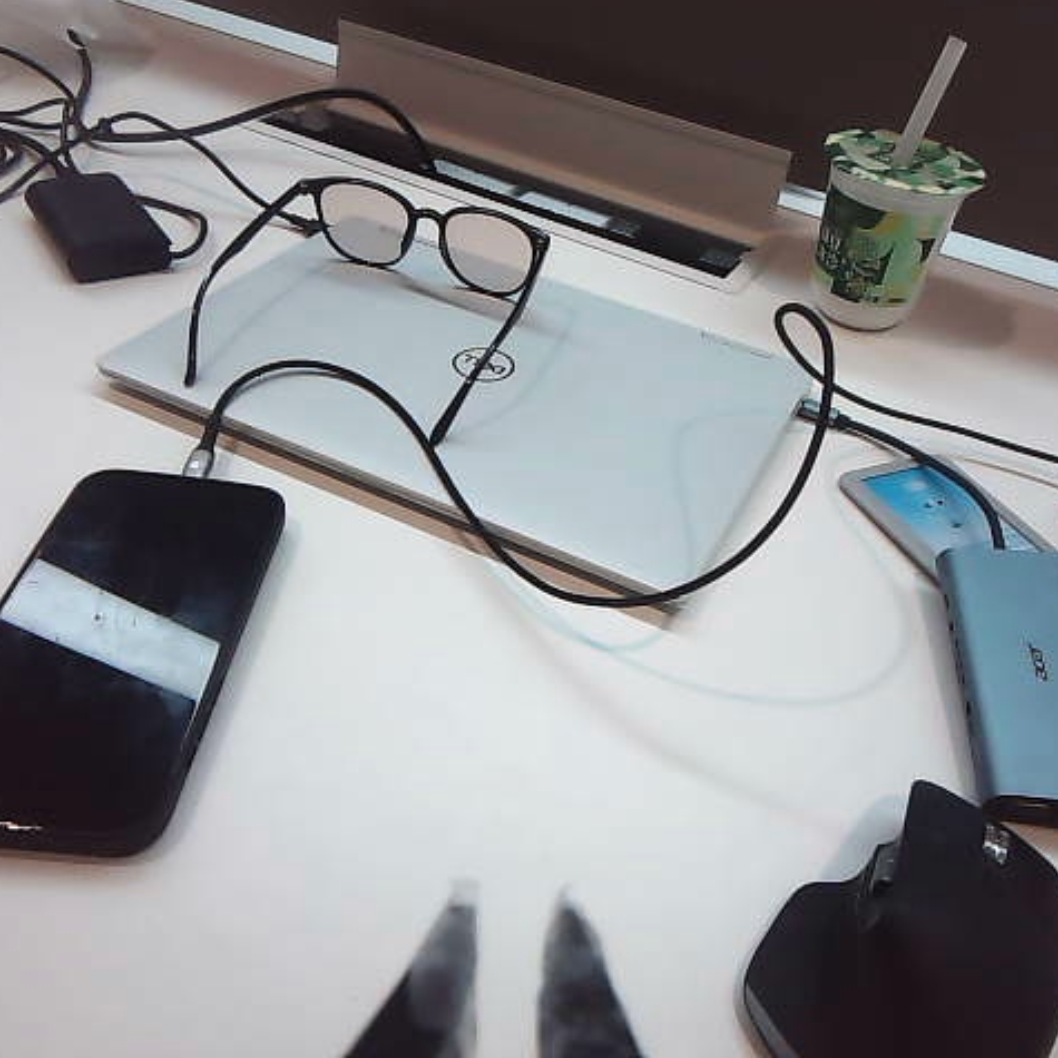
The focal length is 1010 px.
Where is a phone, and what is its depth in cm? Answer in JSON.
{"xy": [59, 740], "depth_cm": 31.6}
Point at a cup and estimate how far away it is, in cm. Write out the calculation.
Position in the image: (889, 212)
Endpoints: (887, 326), (903, 167)
Apparent size = √((903 - 887)² + (326 - 167)²) = 160 px
Physical size ≈ 9.4 cm
Depth = focal length × physical size / apparent size = 1010 × 9.4 / 160 = 59.3 cm
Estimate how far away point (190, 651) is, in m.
0.35
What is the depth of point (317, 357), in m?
0.49
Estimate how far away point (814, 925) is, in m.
0.30
